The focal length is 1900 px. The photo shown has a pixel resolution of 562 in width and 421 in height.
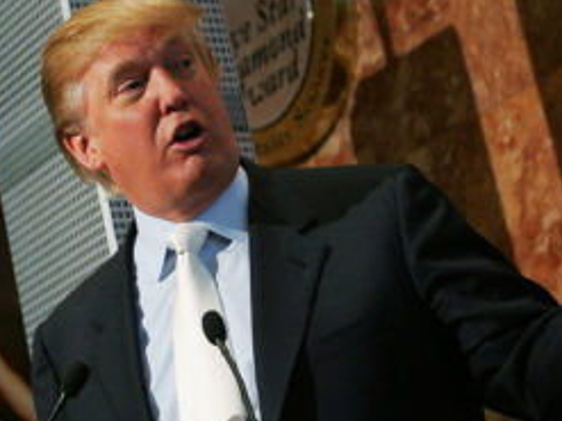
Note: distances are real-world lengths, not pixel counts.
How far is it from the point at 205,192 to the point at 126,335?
8.3 inches

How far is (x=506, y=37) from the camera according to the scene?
4.41m

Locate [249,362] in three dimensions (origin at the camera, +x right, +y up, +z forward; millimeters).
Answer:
(-38, -183, 2293)

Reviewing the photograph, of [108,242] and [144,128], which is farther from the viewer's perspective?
[108,242]

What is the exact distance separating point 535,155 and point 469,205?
0.27 meters

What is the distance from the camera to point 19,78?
404 cm

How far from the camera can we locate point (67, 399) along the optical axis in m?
2.43

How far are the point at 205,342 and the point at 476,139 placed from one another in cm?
229

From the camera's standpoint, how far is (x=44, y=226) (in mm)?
3940

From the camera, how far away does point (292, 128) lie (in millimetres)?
5141

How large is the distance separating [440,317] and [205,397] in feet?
0.96

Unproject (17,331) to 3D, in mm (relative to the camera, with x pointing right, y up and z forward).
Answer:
(-953, -436, 6868)

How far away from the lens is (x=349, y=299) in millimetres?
2271

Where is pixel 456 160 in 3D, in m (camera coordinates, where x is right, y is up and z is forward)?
(0.42, 0.12, 4.58)

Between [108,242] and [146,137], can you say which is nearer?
[146,137]

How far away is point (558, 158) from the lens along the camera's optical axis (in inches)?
168

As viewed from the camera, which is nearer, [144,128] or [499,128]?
[144,128]

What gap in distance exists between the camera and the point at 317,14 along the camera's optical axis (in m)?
5.04

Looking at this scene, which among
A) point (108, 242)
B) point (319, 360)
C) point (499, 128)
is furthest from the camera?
point (499, 128)

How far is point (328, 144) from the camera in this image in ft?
16.5

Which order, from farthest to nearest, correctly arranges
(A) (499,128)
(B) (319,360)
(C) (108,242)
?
1. (A) (499,128)
2. (C) (108,242)
3. (B) (319,360)

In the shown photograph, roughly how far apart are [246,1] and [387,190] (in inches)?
119

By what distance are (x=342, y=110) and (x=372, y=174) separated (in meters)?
2.58
